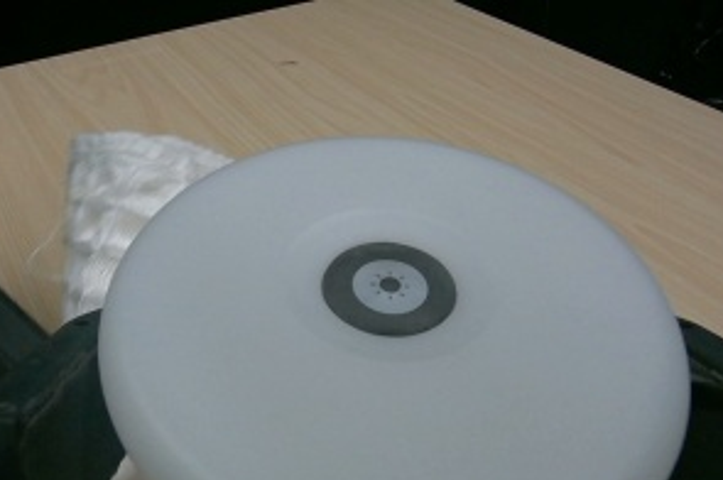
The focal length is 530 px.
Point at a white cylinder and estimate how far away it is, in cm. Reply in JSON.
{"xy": [393, 361], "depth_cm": 6.5}
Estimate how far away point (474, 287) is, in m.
0.067
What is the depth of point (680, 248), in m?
0.270
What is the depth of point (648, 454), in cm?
5.4
